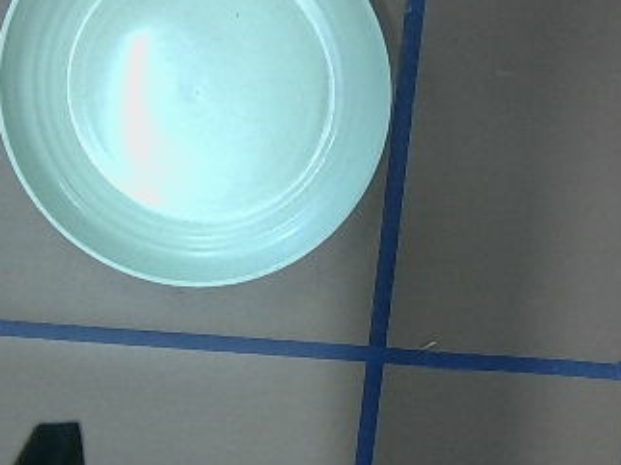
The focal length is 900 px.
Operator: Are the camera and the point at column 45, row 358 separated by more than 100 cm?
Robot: No.
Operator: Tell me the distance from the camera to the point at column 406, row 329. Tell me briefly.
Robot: 51.1 cm or so.
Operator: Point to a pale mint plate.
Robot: column 191, row 87
